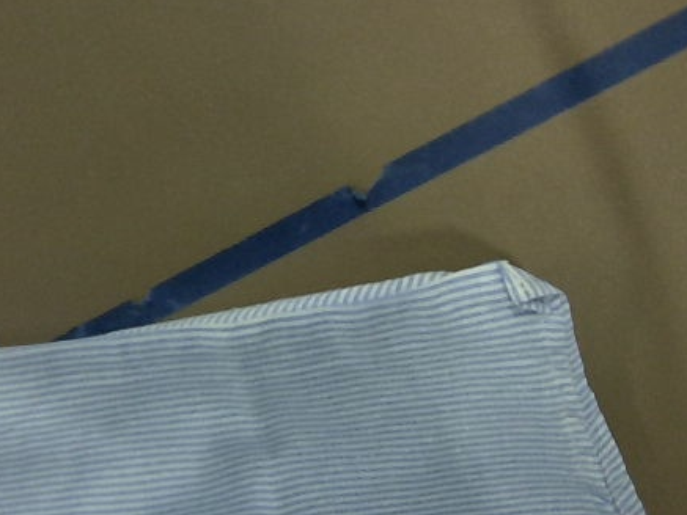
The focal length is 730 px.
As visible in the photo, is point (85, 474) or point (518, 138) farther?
point (85, 474)

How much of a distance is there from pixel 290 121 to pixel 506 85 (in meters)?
0.059

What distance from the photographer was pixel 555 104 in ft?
0.640

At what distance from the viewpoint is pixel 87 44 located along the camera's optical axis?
20.2cm

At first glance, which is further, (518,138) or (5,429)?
(5,429)

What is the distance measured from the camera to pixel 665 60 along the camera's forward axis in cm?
19.1

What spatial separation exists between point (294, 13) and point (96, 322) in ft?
0.347

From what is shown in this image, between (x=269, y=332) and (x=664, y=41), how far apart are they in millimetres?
131

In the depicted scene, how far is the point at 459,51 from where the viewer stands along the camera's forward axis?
0.194 metres

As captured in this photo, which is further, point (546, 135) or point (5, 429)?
point (5, 429)

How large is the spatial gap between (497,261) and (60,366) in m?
0.129

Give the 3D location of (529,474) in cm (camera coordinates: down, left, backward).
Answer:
(6.1, -5.2, -20.4)

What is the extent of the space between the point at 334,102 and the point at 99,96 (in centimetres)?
6.6

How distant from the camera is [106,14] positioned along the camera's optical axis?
200 mm

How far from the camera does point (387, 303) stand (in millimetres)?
202

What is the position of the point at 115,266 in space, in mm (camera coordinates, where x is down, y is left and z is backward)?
(3, 66, -212)

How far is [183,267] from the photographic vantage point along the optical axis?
210 millimetres

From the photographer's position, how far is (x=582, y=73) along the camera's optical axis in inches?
7.60

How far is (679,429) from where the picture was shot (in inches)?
8.09

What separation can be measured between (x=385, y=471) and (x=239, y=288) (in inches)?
2.65

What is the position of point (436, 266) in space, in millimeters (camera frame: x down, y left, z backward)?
(2, -26, -204)
